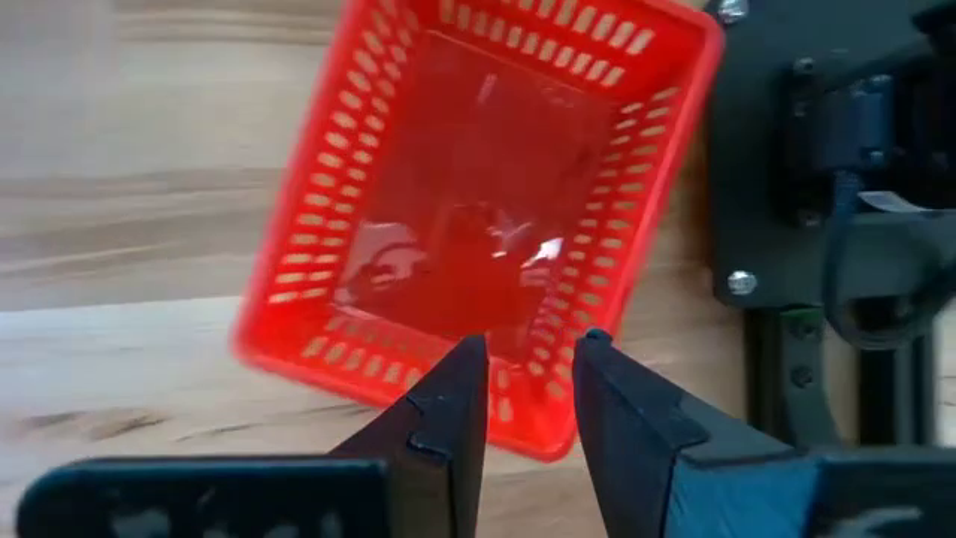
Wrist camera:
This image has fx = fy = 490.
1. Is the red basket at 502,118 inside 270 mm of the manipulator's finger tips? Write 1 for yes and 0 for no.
1
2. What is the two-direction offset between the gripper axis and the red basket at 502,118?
left: 4 mm, then up: 44 mm
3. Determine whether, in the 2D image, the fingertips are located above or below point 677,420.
above
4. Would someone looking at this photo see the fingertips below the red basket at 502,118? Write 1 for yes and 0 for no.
1
